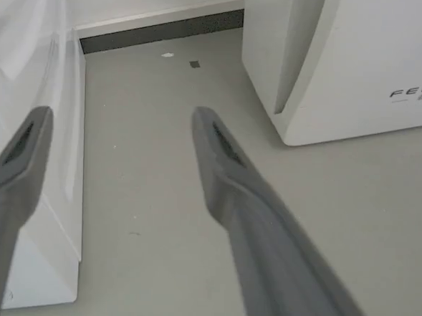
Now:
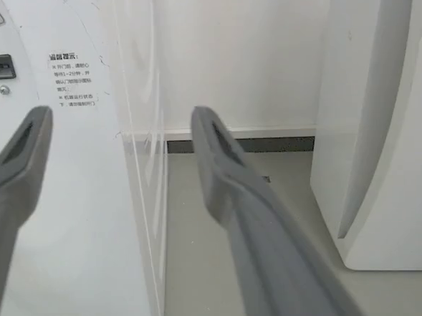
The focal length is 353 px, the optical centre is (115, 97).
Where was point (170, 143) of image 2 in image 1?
[87, 40]
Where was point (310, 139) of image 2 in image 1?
[239, 13]
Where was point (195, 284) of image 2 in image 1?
[119, 194]
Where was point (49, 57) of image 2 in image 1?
out of view
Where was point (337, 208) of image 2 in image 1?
[272, 83]
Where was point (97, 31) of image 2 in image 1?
out of view
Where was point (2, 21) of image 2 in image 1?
out of view
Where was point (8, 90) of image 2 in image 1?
out of view
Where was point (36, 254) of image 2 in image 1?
out of view
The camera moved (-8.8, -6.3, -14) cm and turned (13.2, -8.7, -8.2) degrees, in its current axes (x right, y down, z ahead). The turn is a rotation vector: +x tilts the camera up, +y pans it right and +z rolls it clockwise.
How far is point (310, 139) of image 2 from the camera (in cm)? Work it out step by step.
In image 1: (239, 13)
Lens distortion: small
With the camera's turn undone = (239, 13) rotated by (-13.2, 8.7, 8.2) degrees = (305, 116)
Shift in y = 116 - 139 = -23 px
Pixels from centre = 116 - 97 = 19 px
Depth = (focal length · move down - pixels from centre · move ahead) / shift = (353 · (-6.3) - 19 · (-14)) / (-23) = (-2223.9 - (-266)) / (-23) = -1957.9 / (-23) = 85.1 cm
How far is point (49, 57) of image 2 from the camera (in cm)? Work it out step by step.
In image 1: out of view, so can't triangulate
Depth ≈ 27.0 cm
